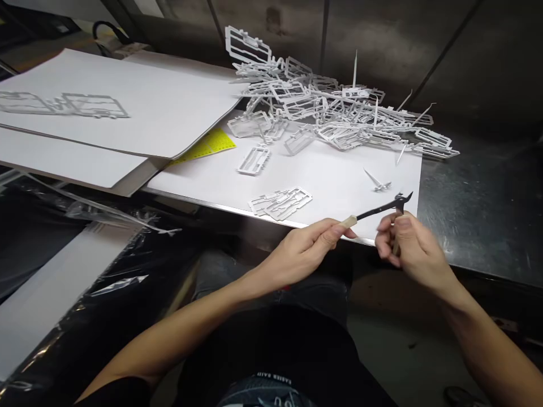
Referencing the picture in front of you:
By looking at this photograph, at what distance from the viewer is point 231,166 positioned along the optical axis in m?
0.388

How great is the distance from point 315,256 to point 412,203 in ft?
0.842

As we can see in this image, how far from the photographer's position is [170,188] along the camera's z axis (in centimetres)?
38.0

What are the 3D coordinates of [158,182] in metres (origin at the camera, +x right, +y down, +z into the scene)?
(-0.200, -0.052, 0.392)

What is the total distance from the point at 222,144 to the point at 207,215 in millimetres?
895

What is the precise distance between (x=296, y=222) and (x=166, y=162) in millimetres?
300

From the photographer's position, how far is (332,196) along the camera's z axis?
319 mm

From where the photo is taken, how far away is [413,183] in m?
0.310

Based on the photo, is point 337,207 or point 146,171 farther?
point 146,171

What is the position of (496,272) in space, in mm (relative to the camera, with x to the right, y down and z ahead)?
(365, 152, 217)

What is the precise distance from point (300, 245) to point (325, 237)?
3.1 centimetres

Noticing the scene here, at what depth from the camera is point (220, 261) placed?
57.9 cm

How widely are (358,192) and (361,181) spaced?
3.7cm

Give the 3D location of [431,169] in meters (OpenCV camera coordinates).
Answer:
(0.347, -0.099, 0.323)

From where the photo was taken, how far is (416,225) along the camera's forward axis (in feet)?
0.582

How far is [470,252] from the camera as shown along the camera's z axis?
23.7cm

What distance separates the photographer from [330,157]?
0.366 metres

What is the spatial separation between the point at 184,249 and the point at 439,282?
542 mm

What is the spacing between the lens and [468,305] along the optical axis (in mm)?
149
